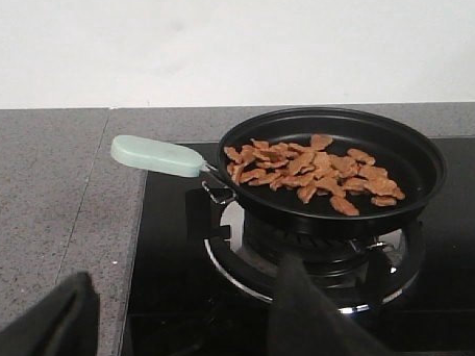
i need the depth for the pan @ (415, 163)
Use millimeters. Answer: 403mm.
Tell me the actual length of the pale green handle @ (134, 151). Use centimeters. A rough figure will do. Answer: 6cm.
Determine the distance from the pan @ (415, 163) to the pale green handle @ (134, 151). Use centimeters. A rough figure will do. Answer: 22cm.
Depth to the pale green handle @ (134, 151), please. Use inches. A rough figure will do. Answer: 13in.
